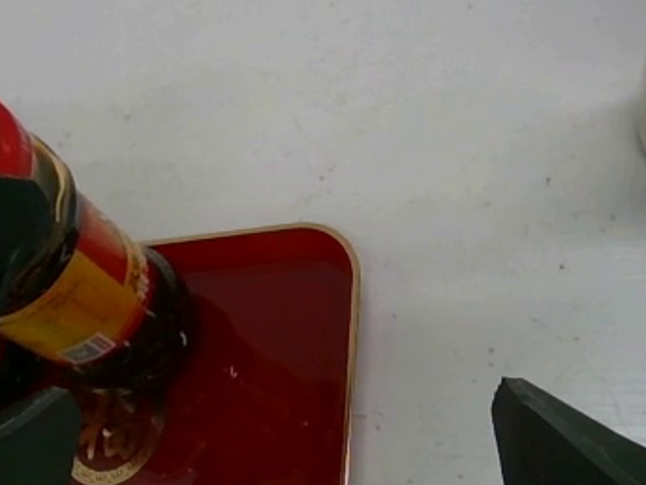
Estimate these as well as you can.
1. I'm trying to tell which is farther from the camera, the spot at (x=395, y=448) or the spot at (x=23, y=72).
The spot at (x=23, y=72)
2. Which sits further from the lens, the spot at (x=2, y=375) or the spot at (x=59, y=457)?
The spot at (x=2, y=375)
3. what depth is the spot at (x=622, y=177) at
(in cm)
30.1 cm
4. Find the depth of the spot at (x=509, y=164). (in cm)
32.2 cm
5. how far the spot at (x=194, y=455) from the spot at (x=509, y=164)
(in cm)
18.2 cm
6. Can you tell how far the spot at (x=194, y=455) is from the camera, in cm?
30.1 cm
